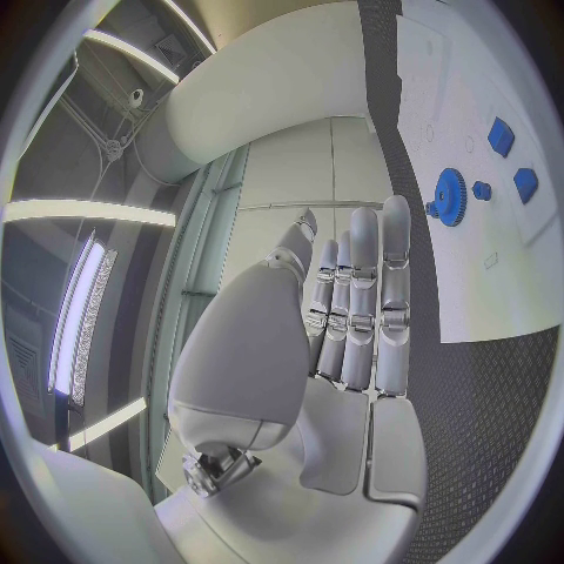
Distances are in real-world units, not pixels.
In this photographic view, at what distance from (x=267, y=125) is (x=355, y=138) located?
33.48 inches

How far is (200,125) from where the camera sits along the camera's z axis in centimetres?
107.7

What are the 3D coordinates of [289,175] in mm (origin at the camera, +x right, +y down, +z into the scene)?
(42, -773, 1302)

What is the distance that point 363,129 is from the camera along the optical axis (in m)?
1.232

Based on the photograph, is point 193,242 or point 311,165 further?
point 193,242

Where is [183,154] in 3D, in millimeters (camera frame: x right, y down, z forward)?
(-1107, -1137, 1335)

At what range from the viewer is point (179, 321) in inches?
66.24

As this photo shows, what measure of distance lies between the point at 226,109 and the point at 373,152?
1322 mm

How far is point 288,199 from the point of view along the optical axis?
124.5 cm

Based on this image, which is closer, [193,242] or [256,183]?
[256,183]

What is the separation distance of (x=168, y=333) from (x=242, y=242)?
1.272 meters

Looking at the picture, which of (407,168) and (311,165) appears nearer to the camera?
(407,168)

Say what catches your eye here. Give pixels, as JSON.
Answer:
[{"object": "blue gear", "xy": [448, 194]}]

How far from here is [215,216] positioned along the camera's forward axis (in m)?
2.026

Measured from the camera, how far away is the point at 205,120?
1.046m

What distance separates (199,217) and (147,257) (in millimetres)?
826

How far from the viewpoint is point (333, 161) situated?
1224 millimetres

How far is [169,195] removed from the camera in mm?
1751
